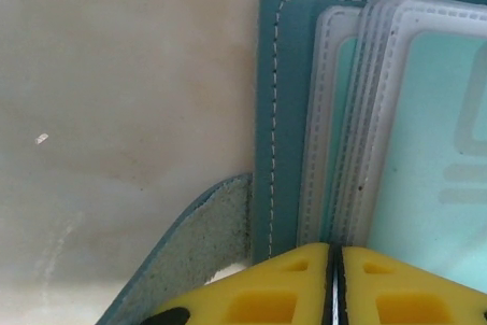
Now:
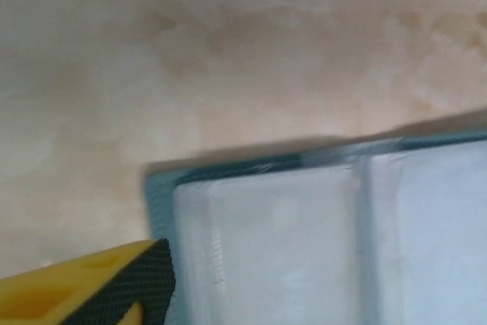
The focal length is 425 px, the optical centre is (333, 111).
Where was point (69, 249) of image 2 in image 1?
[105, 97]
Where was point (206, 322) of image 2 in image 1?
hidden
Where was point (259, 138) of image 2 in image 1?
out of view
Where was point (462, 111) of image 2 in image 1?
out of view
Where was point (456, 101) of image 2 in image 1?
out of view
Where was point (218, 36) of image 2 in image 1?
out of view
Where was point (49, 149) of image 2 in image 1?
out of view
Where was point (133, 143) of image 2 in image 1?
out of view
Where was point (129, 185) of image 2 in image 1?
out of view
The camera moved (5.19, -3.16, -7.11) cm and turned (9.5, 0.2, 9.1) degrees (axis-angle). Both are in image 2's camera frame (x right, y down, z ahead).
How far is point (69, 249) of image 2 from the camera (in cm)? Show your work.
Same point in image 1: (105, 97)
Lens distortion: small
With the camera's turn undone = (105, 97) rotated by (-9.5, -0.2, -9.1) degrees = (106, 205)
Shift in y = 205 - 249 = -44 px
Pixels from centre = 205 - 111 = 94 px
Depth = (focal length · move down - pixels from centre · move ahead) / shift = (425 · (-3.16) - 94 · (-7.11)) / (-44) = (-1343 - (-668.34)) / (-44) = -674.66 / (-44) = 15.3 cm
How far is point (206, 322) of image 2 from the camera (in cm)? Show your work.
Same point in image 1: hidden, so can't triangulate
Depth by eye ≈ 16.4 cm
